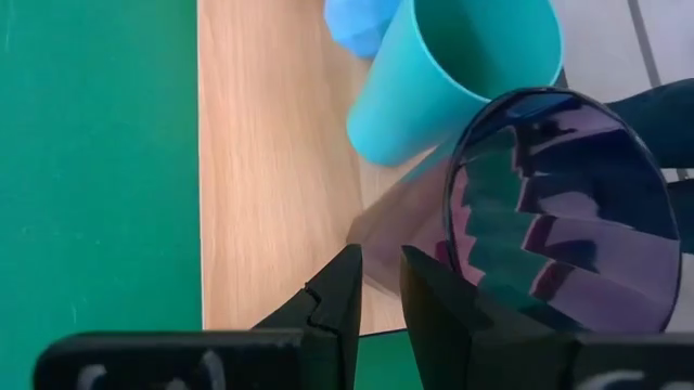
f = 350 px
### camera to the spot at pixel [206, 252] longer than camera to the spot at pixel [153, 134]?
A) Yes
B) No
B

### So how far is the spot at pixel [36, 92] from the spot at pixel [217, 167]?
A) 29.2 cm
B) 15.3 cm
B

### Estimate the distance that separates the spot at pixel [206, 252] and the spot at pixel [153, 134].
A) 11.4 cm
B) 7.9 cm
A

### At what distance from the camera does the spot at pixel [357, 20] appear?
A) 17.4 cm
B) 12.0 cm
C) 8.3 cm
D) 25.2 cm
D

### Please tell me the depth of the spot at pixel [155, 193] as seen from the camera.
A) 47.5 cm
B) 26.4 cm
B

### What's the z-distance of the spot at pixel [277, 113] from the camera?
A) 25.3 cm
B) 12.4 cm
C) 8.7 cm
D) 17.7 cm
A

